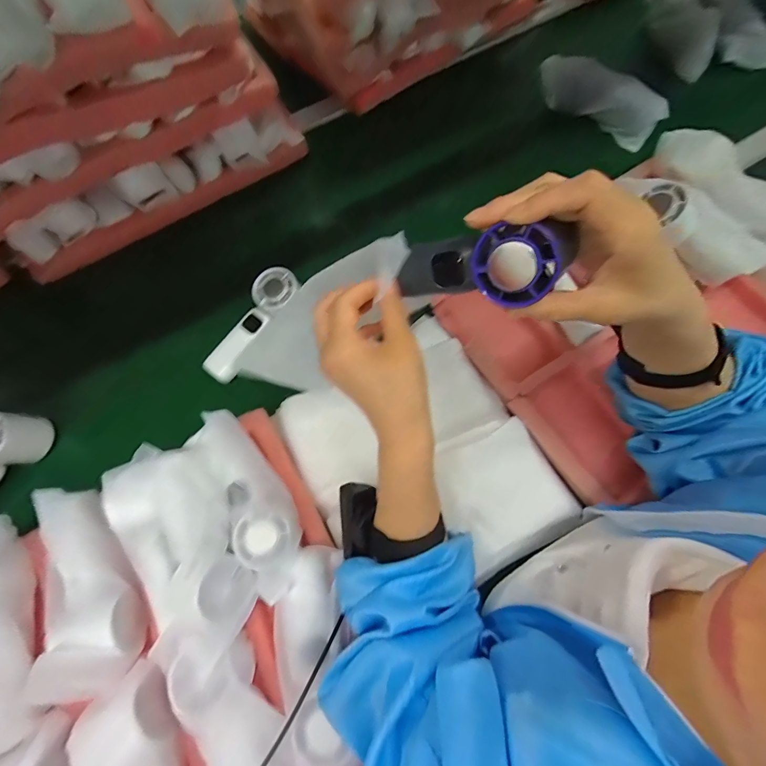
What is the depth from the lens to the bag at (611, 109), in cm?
59.4
